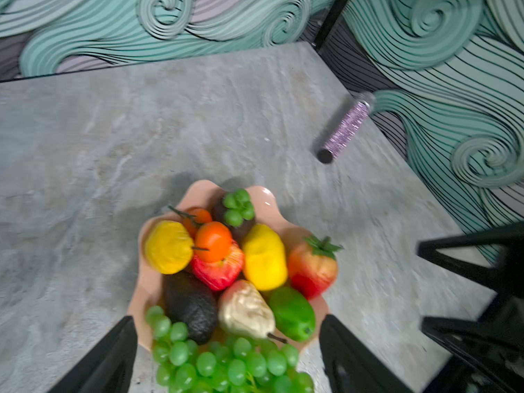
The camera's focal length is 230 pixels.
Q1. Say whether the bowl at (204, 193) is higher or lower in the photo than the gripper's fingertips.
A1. higher

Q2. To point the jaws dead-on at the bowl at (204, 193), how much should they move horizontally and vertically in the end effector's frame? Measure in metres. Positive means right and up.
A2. (-0.031, -0.065)

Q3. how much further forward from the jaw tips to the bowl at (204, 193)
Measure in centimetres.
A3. 23.7

